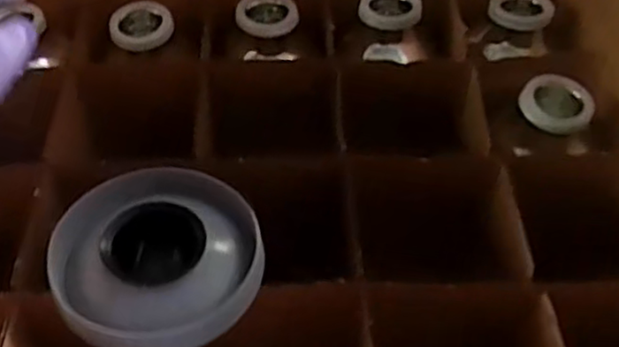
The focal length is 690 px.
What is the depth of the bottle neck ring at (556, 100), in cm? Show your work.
Endpoints: (517, 104), (595, 104)
Physical size ≈ 6.6 cm
Apparent size = 595 - 517 = 78 px
Depth = focal length * physical size / apparent size = 690 * 6.6 / 78 = 58.4 cm
